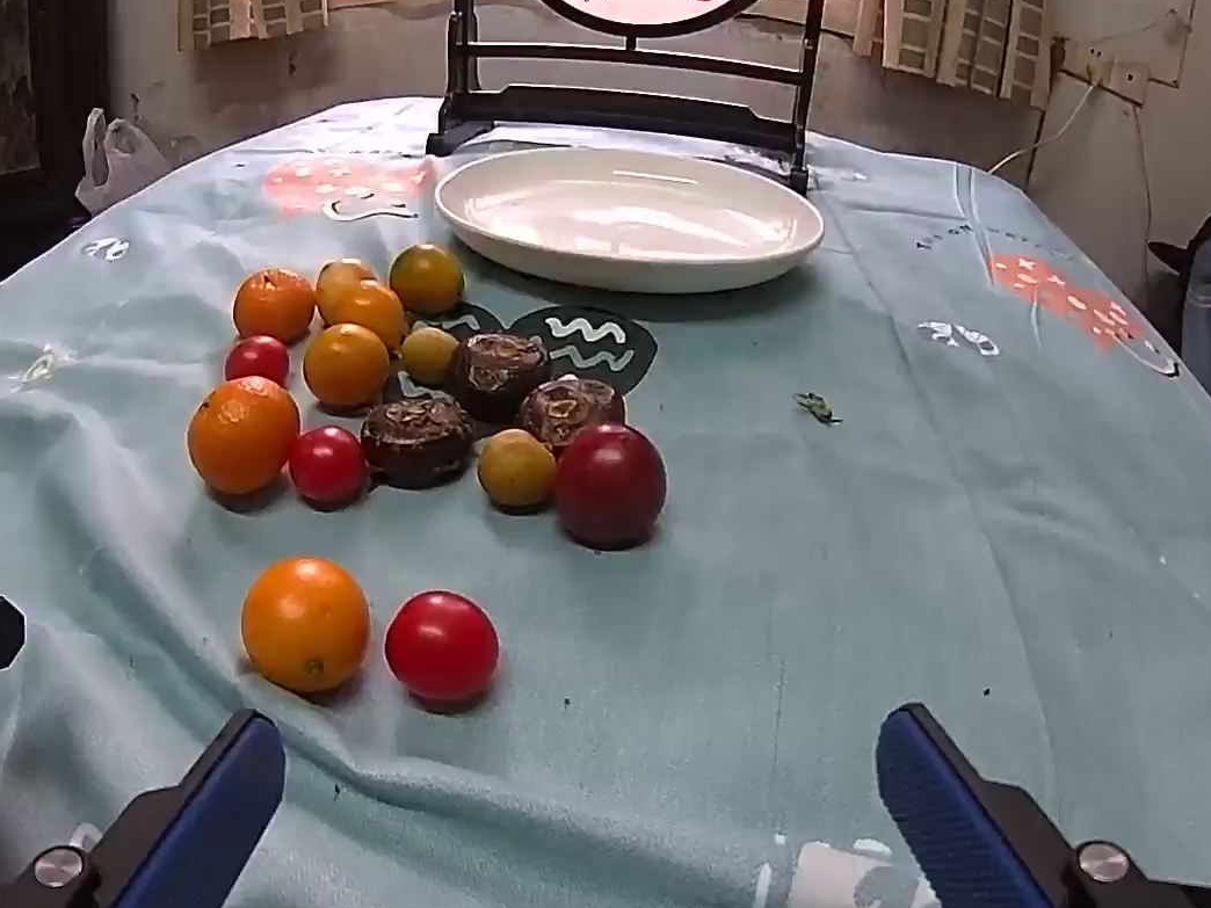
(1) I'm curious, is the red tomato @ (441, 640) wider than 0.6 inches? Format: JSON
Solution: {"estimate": true}
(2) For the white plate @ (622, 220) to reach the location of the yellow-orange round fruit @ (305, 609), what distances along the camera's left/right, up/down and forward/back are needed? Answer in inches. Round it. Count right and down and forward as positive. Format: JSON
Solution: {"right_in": -4, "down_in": 9, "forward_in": -12}
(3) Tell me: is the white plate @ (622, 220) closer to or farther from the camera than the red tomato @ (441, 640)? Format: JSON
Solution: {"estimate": "farther"}
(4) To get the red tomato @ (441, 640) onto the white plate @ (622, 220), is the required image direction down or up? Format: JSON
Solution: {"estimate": "up"}
